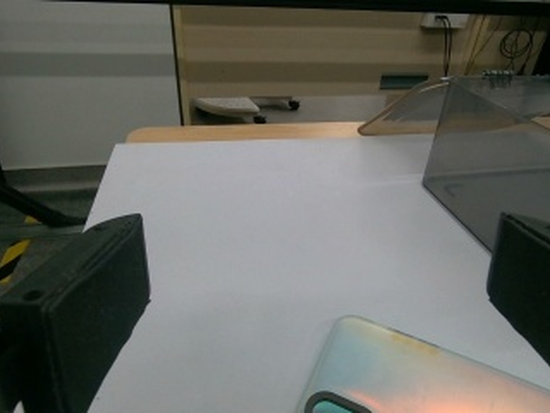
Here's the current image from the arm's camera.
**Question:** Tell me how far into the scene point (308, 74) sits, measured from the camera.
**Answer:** Depth: 144.7cm.

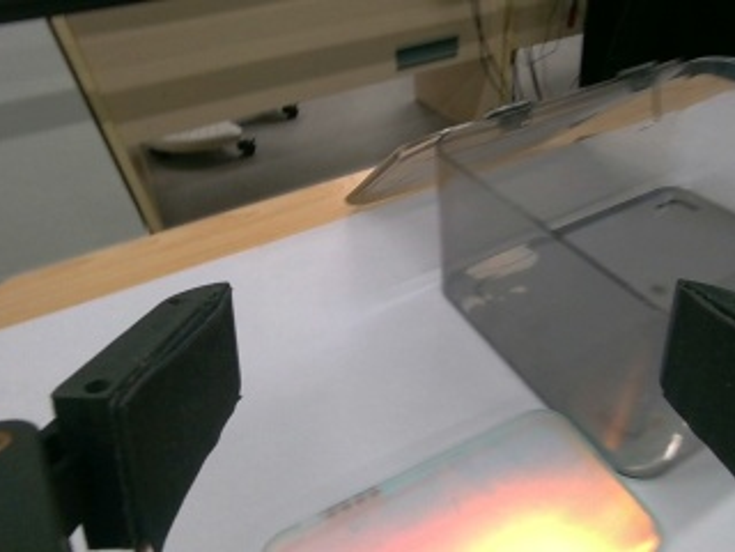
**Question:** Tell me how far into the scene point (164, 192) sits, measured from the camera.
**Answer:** Depth: 175.4cm.

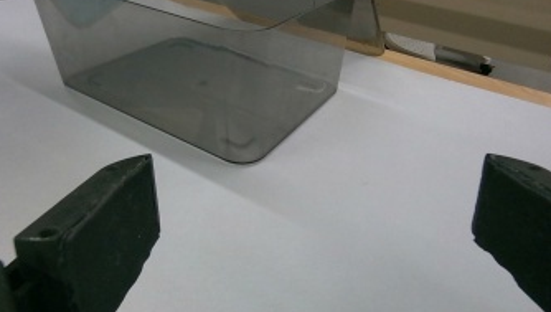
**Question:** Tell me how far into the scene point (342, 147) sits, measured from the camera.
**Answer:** Depth: 28.2cm.

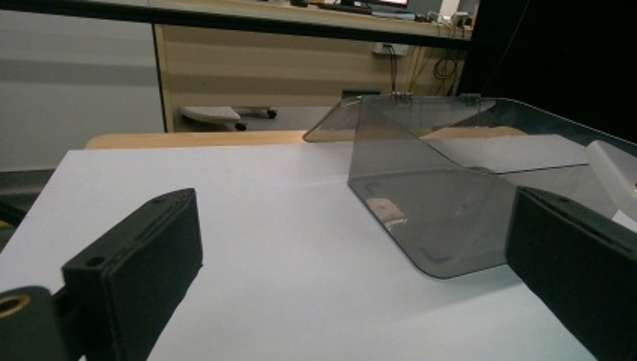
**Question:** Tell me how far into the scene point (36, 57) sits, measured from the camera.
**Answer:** Depth: 107.5cm.

